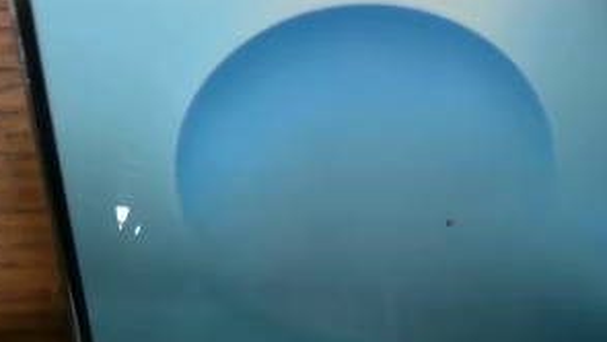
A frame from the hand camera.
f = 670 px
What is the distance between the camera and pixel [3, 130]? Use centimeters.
8.2
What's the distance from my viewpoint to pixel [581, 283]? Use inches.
3.4
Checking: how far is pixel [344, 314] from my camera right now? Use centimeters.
8.7
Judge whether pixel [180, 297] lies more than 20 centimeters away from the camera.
nope
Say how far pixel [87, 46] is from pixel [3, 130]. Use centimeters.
1.9
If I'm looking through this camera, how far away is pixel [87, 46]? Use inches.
2.8
